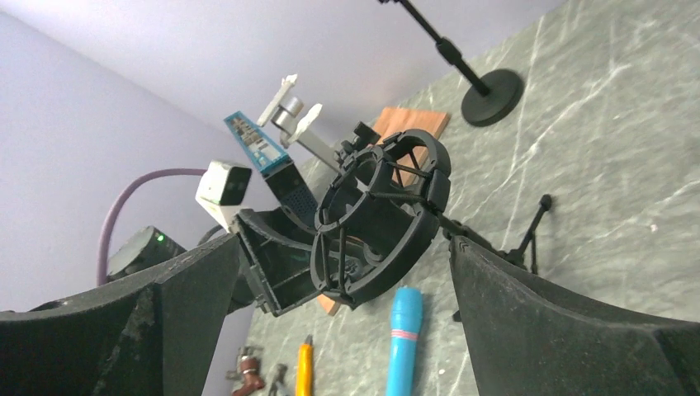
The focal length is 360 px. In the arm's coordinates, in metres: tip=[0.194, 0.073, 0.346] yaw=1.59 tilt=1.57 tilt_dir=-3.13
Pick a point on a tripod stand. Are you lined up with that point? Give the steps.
Tripod stand: at (516, 253)
Going straight down, the gripper lands at: (625, 380)
Offset right in the picture ≈ -0.051 m
Offset up in the picture ≈ 0.148 m
Picture right, in the arm's axes = (cos(yaw), sin(yaw)) = (cos(1.59), sin(1.59)) = (-0.019, 1.000)
Picture up, in the arm's axes = (-sin(yaw), cos(yaw)) = (-1.000, -0.019)
Move = offset right * picture right + offset up * picture up = -0.051 * (-0.019, 1.000) + 0.148 * (-1.000, -0.019) = (-0.147, -0.054) m
Target = tip + move = (0.194, 0.073) + (-0.147, -0.054) = (0.047, 0.019) m
Distance to move = sqrt((-0.147)^2 + (-0.054)^2) = 0.157 m
Lined up (within 0.02 m)? 0.157 >= 0.02, so no
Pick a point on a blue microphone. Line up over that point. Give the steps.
Blue microphone: at (407, 309)
Going straight down, the gripper lands at: (625, 380)
Offset right in the picture ≈ -0.213 m
Offset up in the picture ≈ 0.121 m
Picture right, in the arm's axes = (cos(yaw), sin(yaw)) = (cos(1.59), sin(1.59)) = (-0.019, 1.000)
Picture up, in the arm's axes = (-sin(yaw), cos(yaw)) = (-1.000, -0.019)
Move = offset right * picture right + offset up * picture up = -0.213 * (-0.019, 1.000) + 0.121 * (-1.000, -0.019) = (-0.117, -0.215) m
Target = tip + move = (0.194, 0.073) + (-0.117, -0.215) = (0.077, -0.142) m
Distance to move = sqrt((-0.117)^2 + (-0.215)^2) = 0.245 m
Lined up already (within 0.02 m)? 0.245 >= 0.02, so no
